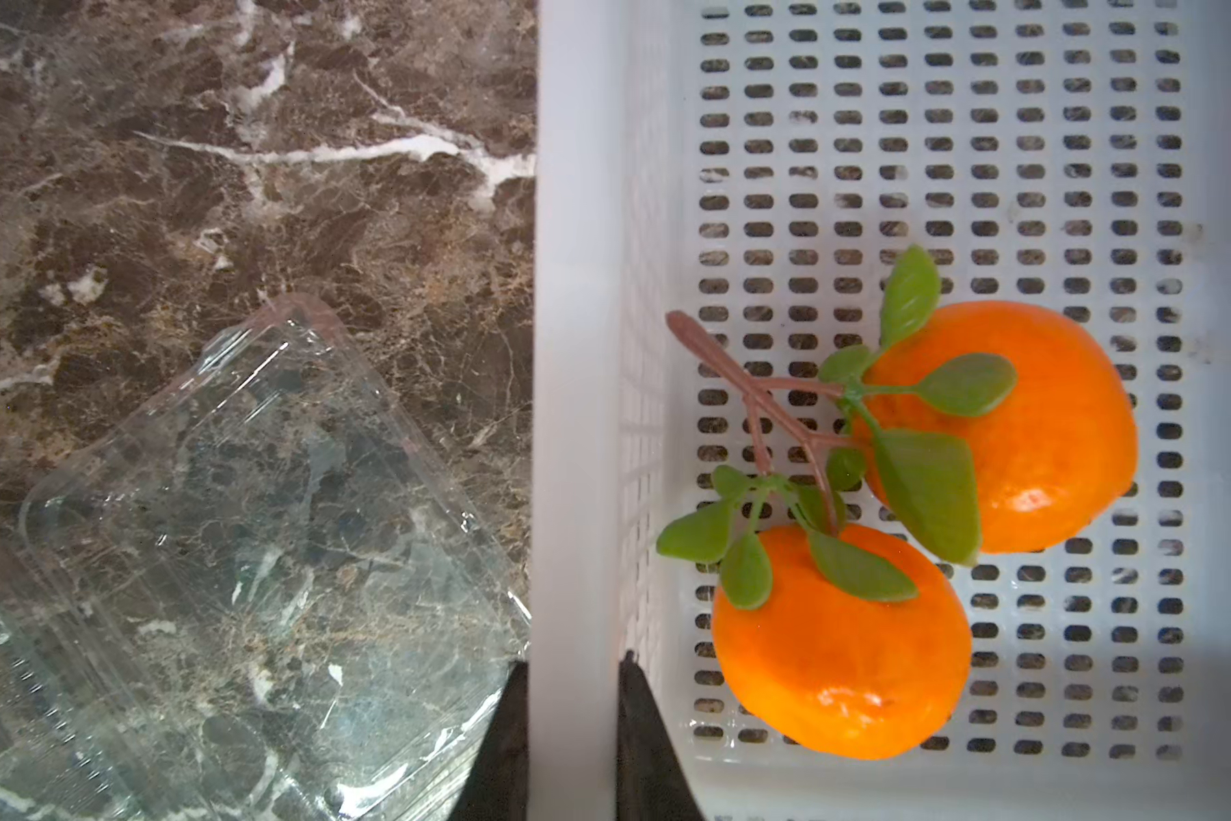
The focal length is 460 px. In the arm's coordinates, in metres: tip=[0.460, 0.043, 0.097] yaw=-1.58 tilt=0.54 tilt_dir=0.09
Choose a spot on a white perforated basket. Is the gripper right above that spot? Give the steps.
White perforated basket: at (572, 357)
Spot straight below the gripper: (570, 684)
Gap right in the picture ≈ 0.002 m
Gap up in the picture ≈ 0.058 m
Picture right, in the arm's axes = (cos(yaw), sin(yaw)) = (cos(-1.58), sin(-1.58)) = (-0.009, -1.000)
Picture up, in the arm's axes = (-sin(yaw), cos(yaw)) = (1.000, -0.009)
Move = gap right × picture right + gap up × picture up = 0.002 × (-0.009, -1.000) + 0.058 × (1.000, -0.009) = (0.058, -0.003) m
New position = tip + move = (0.460, 0.043) + (0.058, -0.003) = (0.518, 0.040) m
Distance to move = √(0.058² + (-0.003)²) = 0.058 m
Lined up (within 0.02 m)? 0.058 ≥ 0.02, so no
